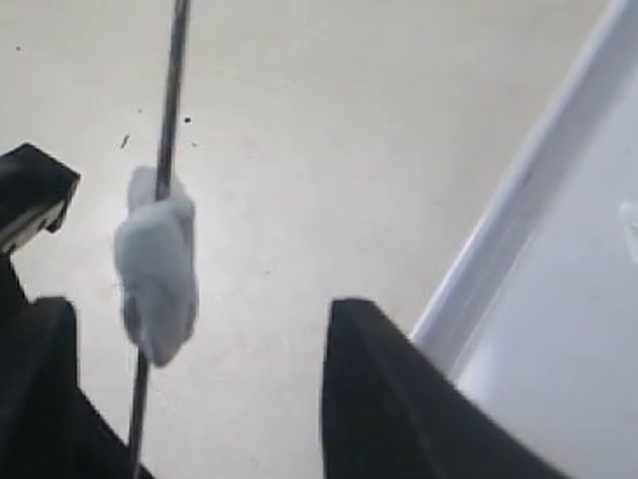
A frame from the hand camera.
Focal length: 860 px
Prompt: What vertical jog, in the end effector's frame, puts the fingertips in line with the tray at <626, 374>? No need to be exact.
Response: 4 inches down.

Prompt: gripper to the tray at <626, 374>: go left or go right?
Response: Right.

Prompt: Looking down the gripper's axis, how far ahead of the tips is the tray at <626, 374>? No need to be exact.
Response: 5 inches.

